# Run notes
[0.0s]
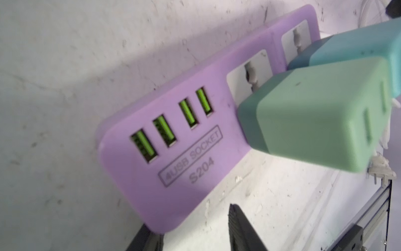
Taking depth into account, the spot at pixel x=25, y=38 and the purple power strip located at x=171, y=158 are 72 millimeters apart.
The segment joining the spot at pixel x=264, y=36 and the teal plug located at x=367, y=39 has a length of 53 millimeters.
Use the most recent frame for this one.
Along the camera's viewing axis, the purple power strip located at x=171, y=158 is 70 millimeters out.
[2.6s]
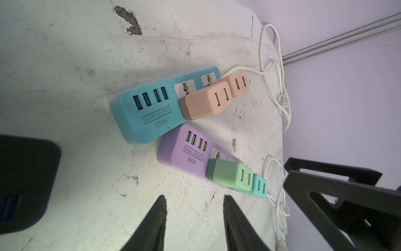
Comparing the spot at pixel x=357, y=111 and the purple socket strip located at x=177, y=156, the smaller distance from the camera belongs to the purple socket strip located at x=177, y=156.
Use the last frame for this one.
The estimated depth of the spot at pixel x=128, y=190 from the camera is 148 millimeters.
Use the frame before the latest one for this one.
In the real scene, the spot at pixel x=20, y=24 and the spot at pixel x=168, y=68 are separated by 60 millimeters, point to point.
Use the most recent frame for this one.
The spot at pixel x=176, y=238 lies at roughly 184 millimeters from the camera.
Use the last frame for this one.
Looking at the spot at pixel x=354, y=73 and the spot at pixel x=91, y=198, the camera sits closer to the spot at pixel x=91, y=198.
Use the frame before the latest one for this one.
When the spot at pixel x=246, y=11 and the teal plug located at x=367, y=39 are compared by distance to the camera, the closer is the teal plug located at x=367, y=39.
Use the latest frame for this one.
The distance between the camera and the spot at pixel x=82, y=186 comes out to 122 millimeters.
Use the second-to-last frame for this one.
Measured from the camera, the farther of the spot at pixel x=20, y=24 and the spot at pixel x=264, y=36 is the spot at pixel x=264, y=36.
